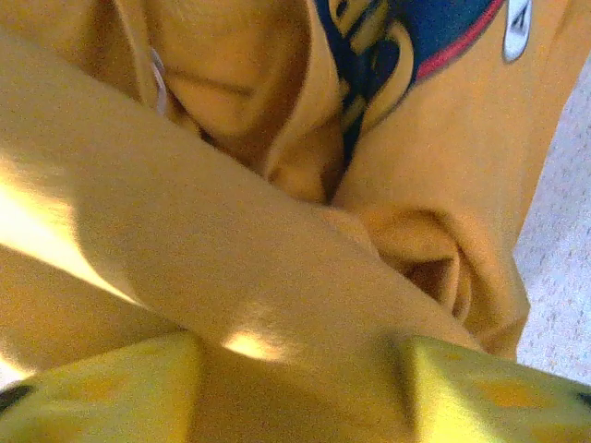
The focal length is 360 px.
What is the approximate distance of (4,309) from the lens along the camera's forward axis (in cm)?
8.5

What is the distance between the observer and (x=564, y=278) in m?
0.23

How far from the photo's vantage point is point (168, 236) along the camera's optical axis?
0.08m

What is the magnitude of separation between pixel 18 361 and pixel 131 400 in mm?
48

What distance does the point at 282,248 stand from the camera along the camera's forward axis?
84 mm

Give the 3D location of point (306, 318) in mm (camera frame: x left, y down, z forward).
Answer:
(-2, 23, 84)

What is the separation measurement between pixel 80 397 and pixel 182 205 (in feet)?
0.13

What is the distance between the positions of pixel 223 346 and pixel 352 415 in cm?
3.4

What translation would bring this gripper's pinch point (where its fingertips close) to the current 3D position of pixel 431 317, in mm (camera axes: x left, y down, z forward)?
(-36, -8, 4)

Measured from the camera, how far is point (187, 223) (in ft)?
0.25

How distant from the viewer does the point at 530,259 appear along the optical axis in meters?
0.22

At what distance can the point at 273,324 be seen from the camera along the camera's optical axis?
0.08 meters

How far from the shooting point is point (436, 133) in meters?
0.12

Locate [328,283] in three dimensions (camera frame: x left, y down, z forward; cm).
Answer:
(-0.8, 1.5, 8.8)

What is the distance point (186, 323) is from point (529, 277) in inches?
8.68

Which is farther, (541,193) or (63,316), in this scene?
(541,193)

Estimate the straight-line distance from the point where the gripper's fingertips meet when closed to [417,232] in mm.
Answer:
57

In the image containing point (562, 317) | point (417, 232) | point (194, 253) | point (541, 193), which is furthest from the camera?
point (562, 317)

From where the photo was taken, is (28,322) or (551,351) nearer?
(28,322)

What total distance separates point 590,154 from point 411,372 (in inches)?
8.86

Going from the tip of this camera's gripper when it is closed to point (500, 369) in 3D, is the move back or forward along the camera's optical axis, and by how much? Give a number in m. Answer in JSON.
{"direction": "back", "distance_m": 0.022}

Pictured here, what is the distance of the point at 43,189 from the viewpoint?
0.07 m

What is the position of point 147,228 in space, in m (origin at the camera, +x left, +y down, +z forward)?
(0.031, 0.002, 0.075)

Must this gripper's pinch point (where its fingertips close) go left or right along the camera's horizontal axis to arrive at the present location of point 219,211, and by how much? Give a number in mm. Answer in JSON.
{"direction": "left", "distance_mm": 18}

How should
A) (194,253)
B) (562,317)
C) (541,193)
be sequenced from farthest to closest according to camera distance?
(562,317) → (541,193) → (194,253)
